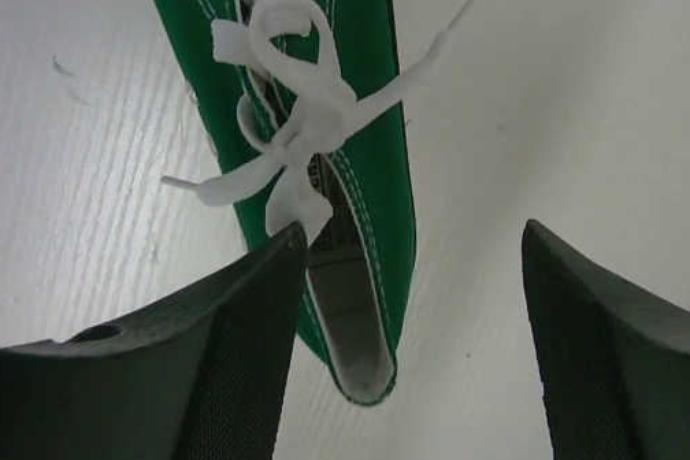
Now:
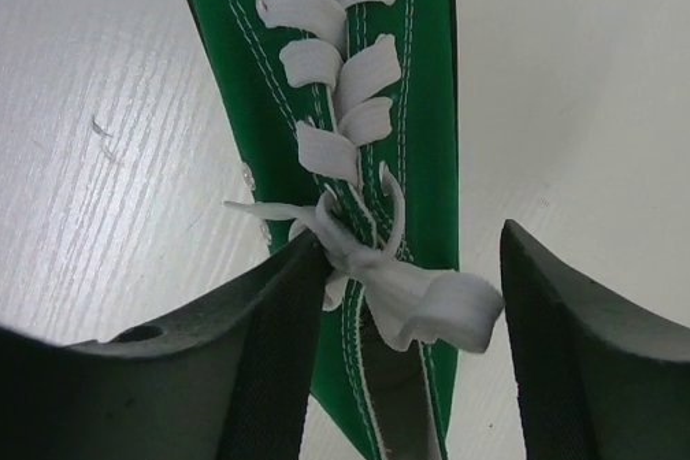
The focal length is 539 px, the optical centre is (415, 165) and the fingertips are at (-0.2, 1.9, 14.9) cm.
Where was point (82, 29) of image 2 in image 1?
out of view
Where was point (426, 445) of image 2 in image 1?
[377, 346]
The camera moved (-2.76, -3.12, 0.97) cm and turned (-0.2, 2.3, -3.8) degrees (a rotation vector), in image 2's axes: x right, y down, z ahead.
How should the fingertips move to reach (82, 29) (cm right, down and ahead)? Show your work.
Match in image 1: out of view, so can't triangulate
Estimated depth ≈ 16.6 cm
Right of the camera ≈ -10.4 cm
Down from the camera ≈ -4.3 cm
Offset = (right, down, depth) − fingertips = (-10.4, -4.3, 16.6) − (-0.2, 1.9, 14.9) = (-10.2, -6.2, 1.7) cm
If I closed now, would that point be between the fingertips? no
